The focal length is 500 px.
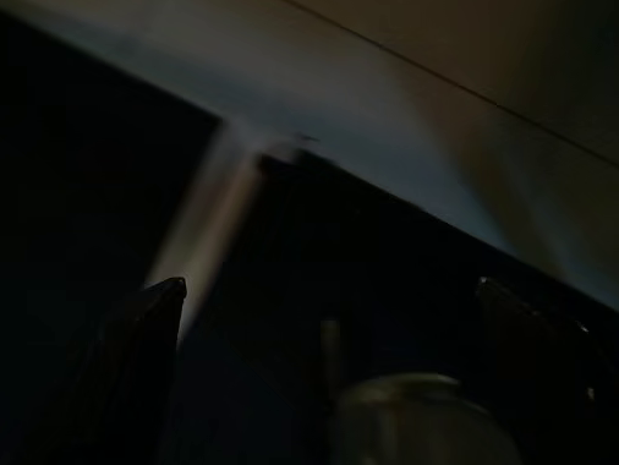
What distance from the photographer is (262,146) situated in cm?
58.9

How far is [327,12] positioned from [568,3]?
0.42 metres

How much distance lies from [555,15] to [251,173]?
546 mm

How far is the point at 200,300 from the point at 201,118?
0.21 meters

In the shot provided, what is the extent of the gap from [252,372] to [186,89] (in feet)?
1.10

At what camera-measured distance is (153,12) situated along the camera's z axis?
23.31 inches

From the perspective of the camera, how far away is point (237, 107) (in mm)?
589

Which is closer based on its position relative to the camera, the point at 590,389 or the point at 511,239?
the point at 590,389

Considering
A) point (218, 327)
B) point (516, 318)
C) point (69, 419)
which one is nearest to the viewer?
point (69, 419)

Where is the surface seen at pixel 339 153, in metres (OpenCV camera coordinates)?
(0.036, -0.094, 0.601)

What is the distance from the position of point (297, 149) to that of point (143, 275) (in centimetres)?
22.9

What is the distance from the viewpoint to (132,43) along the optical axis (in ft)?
1.92

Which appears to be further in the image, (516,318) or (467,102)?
(467,102)

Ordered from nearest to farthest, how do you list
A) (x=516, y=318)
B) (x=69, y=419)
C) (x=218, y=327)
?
(x=69, y=419), (x=516, y=318), (x=218, y=327)

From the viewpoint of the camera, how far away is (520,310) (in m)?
0.09

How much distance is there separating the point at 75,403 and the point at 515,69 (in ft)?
2.51

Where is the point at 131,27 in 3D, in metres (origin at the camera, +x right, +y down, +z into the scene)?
(-0.208, -0.240, 0.587)

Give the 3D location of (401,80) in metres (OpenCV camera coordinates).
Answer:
(0.116, -0.191, 0.631)

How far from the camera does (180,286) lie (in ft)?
0.42

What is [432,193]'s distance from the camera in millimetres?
617

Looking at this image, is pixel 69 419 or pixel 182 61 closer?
pixel 69 419

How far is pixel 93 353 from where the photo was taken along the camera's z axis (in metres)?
0.07

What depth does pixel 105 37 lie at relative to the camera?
0.58 m
